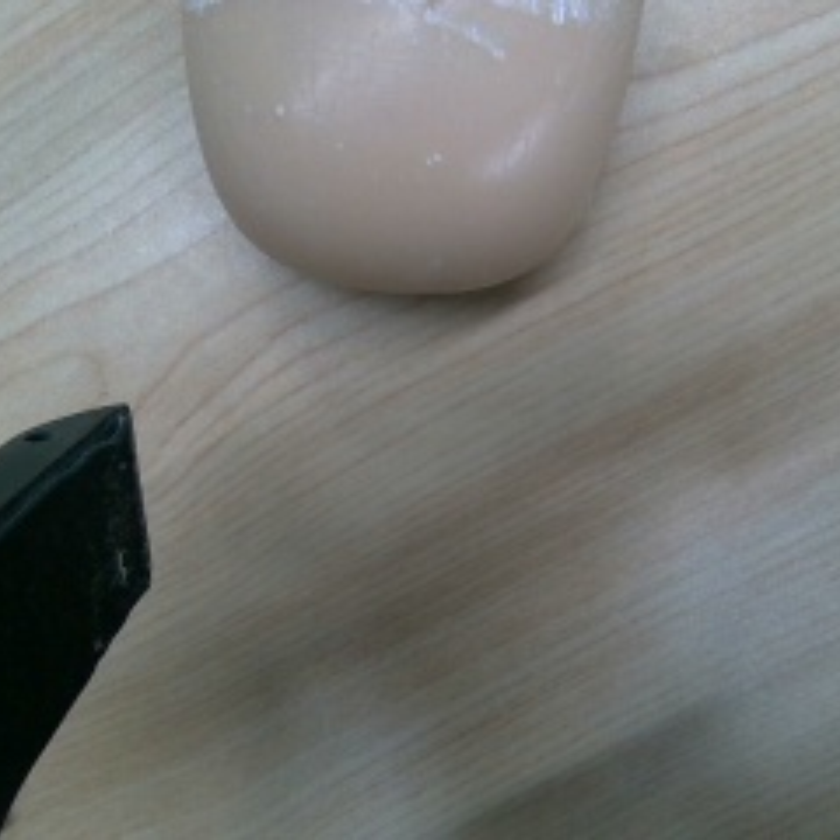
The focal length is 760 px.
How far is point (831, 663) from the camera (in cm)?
12.2
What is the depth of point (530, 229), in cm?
9.5
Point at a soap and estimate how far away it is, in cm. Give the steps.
Location: (414, 131)
Opposite edges: (204, 147), (610, 147)
Size in the image = 610 - 204 = 406 px
Actual size ≈ 5.1 cm
Distance = focal length * actual size / size in the image = 760 * 5.1 / 406 = 9.5 cm
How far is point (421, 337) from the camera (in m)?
0.117
